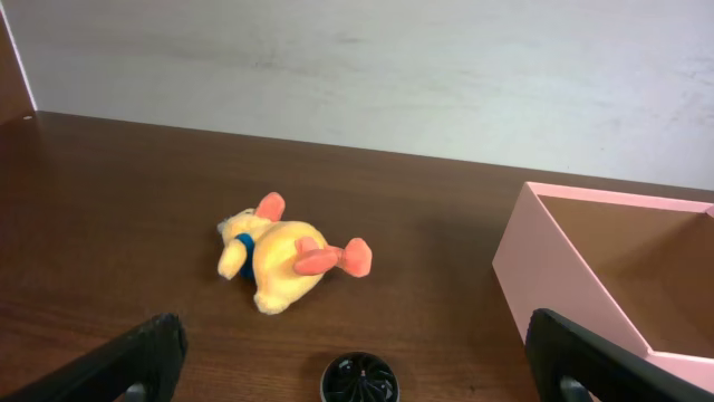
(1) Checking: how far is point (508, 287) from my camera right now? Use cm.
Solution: 35.1 centimeters
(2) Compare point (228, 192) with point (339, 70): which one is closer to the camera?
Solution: point (228, 192)
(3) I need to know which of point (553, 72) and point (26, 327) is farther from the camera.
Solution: point (553, 72)
